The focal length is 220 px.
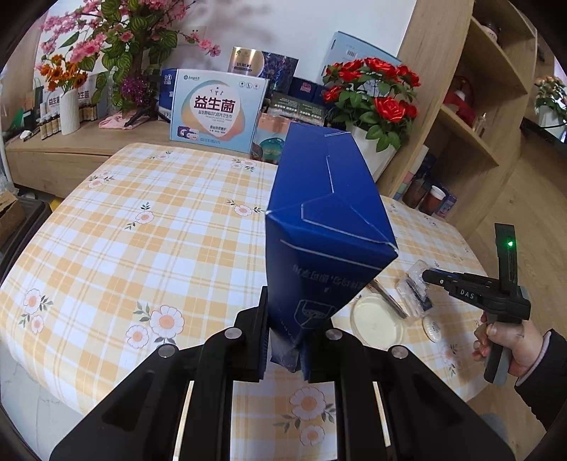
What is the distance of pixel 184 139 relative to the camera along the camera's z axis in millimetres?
590

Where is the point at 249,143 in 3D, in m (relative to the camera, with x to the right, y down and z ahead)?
(-0.097, -0.275, 0.603)

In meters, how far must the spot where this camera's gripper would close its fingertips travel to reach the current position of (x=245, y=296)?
0.139

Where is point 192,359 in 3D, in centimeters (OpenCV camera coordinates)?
(-3.2, 4.4, 6.5)

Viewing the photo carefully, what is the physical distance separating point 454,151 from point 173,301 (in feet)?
3.814

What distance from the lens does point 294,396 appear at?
7.07 inches

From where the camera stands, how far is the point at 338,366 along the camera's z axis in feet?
0.200

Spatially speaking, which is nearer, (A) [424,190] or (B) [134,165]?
(B) [134,165]

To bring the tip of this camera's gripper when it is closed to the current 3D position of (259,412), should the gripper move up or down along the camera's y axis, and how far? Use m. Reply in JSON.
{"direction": "down", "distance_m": 0.136}

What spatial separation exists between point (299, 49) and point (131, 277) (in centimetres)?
89.5

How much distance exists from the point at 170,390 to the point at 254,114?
63.4 cm

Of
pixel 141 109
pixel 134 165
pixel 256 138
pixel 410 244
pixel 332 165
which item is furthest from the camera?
pixel 141 109

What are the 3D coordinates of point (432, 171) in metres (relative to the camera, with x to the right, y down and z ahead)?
(0.762, -0.324, 0.882)

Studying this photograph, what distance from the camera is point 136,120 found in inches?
24.67

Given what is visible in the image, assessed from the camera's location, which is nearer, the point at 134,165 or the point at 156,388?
the point at 156,388

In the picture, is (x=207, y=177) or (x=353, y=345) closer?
(x=353, y=345)

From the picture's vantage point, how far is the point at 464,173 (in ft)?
2.214

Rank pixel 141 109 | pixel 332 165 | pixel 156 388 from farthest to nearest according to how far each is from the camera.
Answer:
pixel 141 109 → pixel 332 165 → pixel 156 388

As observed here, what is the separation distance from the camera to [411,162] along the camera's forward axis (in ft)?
1.762

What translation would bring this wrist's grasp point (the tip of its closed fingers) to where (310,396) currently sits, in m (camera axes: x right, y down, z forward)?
(0.031, 0.134, 0.052)

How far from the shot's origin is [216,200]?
375 mm

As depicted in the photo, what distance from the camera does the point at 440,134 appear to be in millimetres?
754

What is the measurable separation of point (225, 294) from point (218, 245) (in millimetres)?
81

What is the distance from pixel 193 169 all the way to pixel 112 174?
0.187 metres

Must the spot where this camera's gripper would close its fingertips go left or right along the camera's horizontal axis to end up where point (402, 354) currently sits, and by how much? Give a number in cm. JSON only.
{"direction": "right", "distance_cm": 4.2}

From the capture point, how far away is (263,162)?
21.45 inches

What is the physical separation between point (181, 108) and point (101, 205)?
407 millimetres
